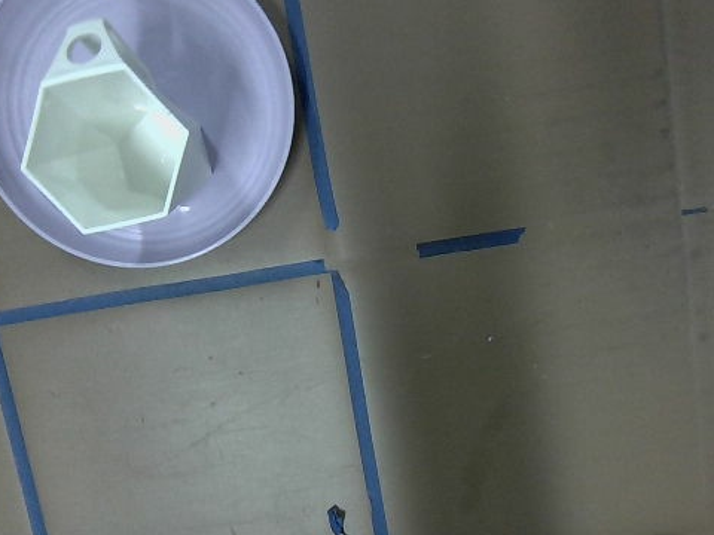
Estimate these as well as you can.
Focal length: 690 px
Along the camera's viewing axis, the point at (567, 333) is 0.472 m out.
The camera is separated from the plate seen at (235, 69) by 0.451 m.
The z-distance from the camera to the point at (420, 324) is 0.472 m.
